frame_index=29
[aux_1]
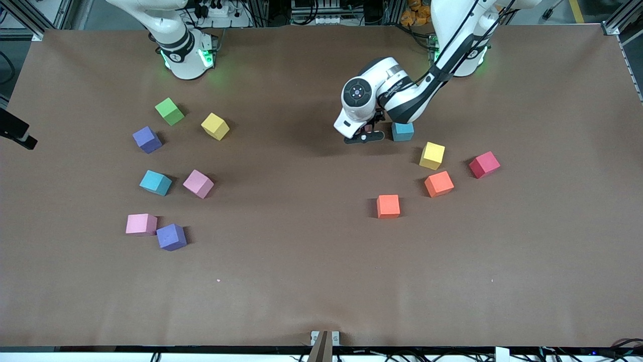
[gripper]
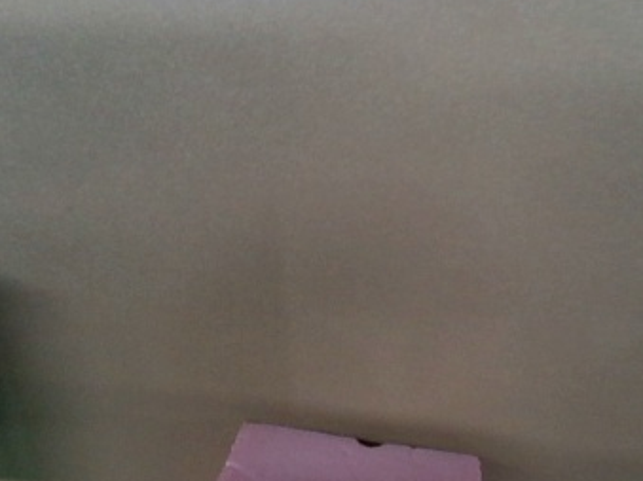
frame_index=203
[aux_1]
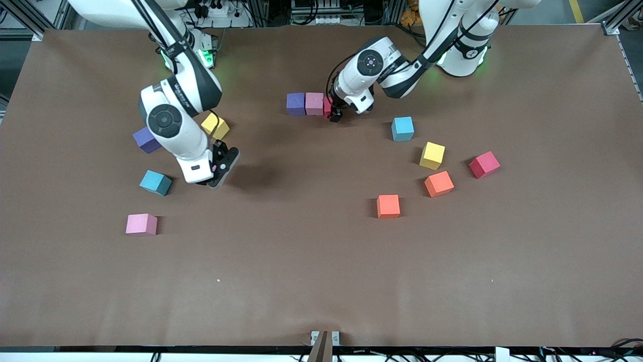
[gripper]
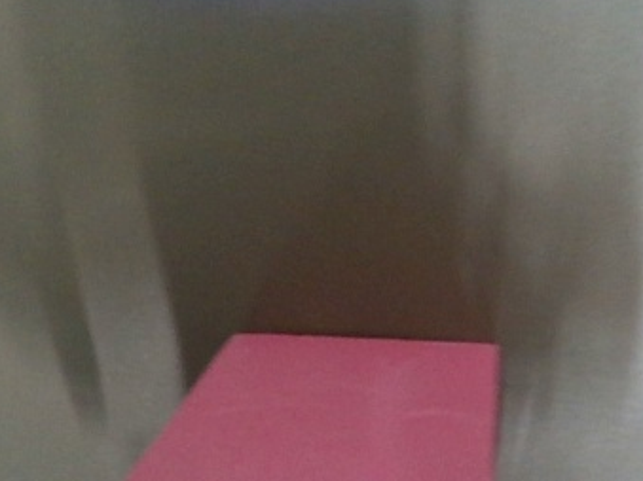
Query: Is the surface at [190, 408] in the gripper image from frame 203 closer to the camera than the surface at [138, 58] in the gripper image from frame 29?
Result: yes
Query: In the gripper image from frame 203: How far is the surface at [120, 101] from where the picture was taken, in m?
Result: 0.159 metres
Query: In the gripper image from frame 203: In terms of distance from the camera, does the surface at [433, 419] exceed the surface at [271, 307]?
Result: no
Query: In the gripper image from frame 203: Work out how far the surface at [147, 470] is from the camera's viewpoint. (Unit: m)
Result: 0.121 metres
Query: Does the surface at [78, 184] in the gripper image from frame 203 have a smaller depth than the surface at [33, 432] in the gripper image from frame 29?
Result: yes
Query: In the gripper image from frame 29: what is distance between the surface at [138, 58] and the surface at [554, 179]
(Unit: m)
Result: 0.091 metres
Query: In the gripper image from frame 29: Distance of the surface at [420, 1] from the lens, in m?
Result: 0.147 metres
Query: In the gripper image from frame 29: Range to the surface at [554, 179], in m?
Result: 0.154 metres
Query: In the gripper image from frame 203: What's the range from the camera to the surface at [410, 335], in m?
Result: 0.159 metres
